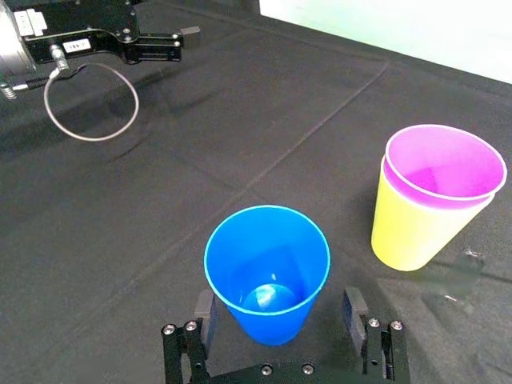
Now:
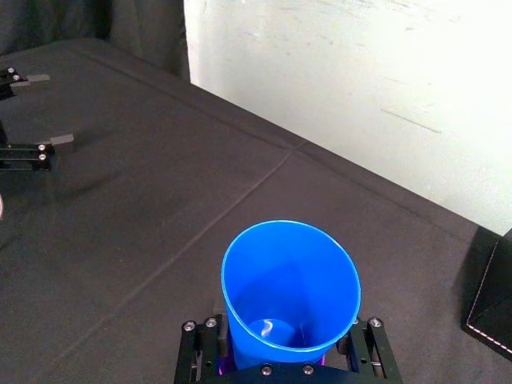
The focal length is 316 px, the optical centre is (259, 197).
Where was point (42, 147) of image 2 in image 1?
[175, 36]
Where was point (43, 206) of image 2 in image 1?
[161, 116]
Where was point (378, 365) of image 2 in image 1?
on the gripper
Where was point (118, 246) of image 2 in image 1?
[235, 143]
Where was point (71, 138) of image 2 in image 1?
[198, 30]
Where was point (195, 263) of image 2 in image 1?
[312, 153]
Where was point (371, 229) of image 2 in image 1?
[491, 122]
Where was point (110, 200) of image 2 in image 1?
[219, 110]
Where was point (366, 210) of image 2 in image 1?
[480, 106]
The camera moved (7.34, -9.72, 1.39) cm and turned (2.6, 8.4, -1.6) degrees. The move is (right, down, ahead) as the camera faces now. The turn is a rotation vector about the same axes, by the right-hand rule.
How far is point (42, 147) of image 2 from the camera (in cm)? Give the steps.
Match in image 1: (175, 36)
Lens distortion: small
Corrected for the turn = (175, 36) rotated by (-2.6, -8.4, 1.6) degrees = (130, 43)
Shift in y = 43 - 147 = -104 px
Pixels from centre = 43 - 197 = -154 px
Depth = (focal length * move down - pixels from centre * move ahead) / shift = (316 * (-9.72) - (-154) * 1.39) / (-104) = (-3071.52 - (-214.06)) / (-104) = -2857.46 / (-104) = 27.5 cm
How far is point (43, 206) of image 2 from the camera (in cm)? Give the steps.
Match in image 1: (161, 116)
Lens distortion: small
Corrected for the turn = (161, 116) rotated by (-2.6, -8.4, 1.6) degrees = (111, 123)
Shift in y = 123 - 206 = -83 px
Pixels from centre = 123 - 197 = -74 px
Depth = (focal length * move down - pixels from centre * move ahead) / shift = (316 * (-9.72) - (-74) * 1.39) / (-83) = (-3071.52 - (-102.86)) / (-83) = -2968.66 / (-83) = 35.8 cm
